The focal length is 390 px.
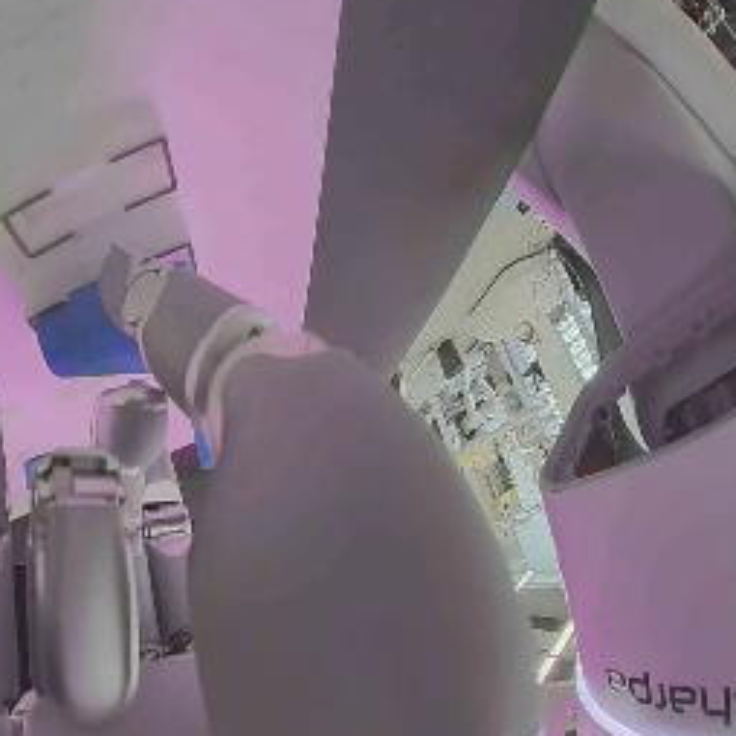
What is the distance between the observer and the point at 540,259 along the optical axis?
2392 mm

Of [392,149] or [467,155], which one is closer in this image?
[392,149]

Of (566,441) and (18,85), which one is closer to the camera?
(18,85)

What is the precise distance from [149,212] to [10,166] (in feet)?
0.16

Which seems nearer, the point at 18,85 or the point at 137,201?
the point at 18,85

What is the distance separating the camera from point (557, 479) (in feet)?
0.81

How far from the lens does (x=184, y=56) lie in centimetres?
9.2

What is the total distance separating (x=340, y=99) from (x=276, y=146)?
29mm

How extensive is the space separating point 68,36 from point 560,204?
1.226ft

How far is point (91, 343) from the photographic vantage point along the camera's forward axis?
0.349ft

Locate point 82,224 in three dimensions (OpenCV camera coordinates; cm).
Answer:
(-8.6, -4.0, 9.7)

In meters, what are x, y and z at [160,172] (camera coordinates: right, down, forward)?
(-0.060, -0.051, 0.103)

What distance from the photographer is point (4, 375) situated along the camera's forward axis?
0.13 meters

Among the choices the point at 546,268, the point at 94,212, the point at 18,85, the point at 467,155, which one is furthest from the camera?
the point at 546,268

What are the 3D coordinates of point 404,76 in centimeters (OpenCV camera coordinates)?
(2.1, -9.3, 14.8)

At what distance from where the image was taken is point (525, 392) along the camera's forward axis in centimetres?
298.5

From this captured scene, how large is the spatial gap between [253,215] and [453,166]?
0.12 meters

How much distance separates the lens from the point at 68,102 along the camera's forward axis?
0.258ft

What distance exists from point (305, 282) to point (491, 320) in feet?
8.37

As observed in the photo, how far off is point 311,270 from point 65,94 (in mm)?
150

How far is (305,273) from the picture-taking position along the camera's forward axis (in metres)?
0.21

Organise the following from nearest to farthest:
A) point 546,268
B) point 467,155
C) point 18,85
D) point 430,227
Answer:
point 18,85 < point 467,155 < point 430,227 < point 546,268

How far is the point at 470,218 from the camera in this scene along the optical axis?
0.27 m
